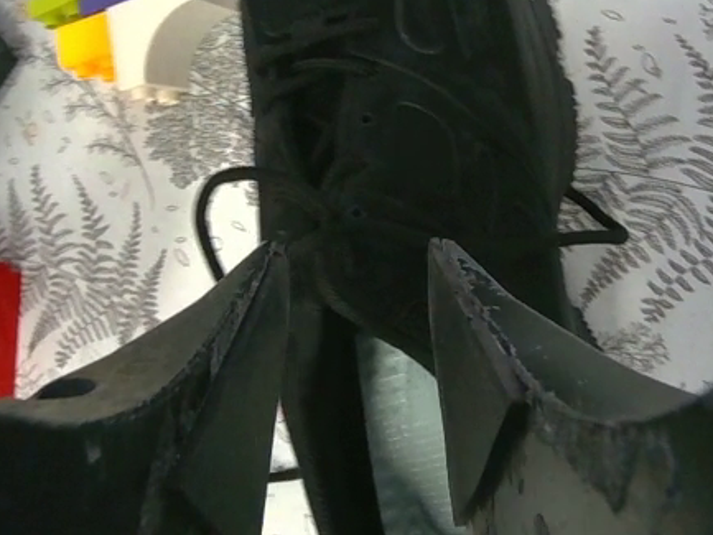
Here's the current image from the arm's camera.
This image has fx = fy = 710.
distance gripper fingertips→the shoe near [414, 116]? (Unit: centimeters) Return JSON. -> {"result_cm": 7}
